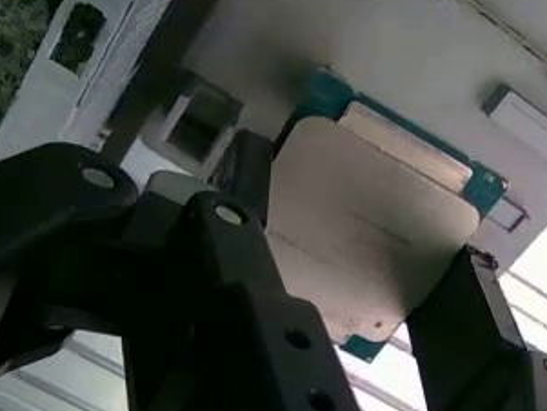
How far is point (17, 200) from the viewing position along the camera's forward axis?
0.093 m

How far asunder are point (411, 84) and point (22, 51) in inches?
7.65

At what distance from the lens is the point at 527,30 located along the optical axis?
356mm

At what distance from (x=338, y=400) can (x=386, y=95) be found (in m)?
0.309

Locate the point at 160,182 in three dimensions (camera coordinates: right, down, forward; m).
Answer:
(-0.019, -0.004, 0.123)

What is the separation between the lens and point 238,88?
376 mm

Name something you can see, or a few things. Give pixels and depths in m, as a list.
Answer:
- cpu (366, 210): 0.142 m

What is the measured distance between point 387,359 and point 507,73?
0.617 feet

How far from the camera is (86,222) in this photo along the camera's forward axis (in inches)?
3.84

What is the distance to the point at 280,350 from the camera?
3.15 inches

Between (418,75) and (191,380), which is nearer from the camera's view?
(191,380)

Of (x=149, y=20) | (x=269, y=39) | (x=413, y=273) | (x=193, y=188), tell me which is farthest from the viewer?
(x=269, y=39)

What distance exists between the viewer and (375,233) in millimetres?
144

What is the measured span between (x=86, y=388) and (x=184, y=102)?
0.719 ft

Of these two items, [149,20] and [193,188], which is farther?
[149,20]

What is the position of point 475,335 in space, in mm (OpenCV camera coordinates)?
(37, 24, 129)

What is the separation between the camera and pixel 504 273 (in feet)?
1.368

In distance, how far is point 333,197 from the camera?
0.463 feet
